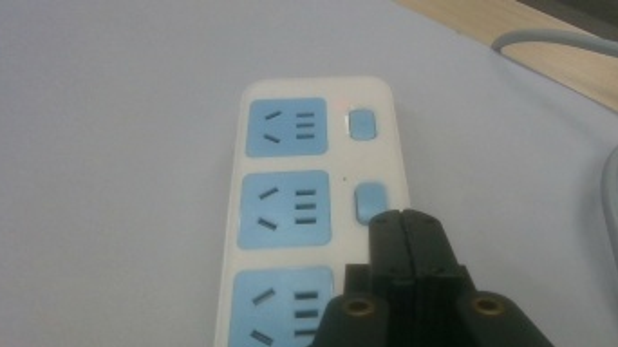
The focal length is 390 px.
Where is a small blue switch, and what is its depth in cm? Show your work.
Location: (371, 194)
Edges: (357, 204), (386, 202)
Span in the image = sqrt((386 - 357)^2 + (204 - 202)^2) = 29 px
Real span: about 1.1 cm
Distance from the camera = focal length * real span / span in the image = 390 * 1.1 / 29 = 14.8 cm
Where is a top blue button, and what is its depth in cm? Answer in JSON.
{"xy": [362, 129], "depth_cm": 17.4}
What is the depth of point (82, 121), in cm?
21.0
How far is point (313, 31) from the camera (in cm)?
25.5
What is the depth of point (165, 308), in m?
0.160
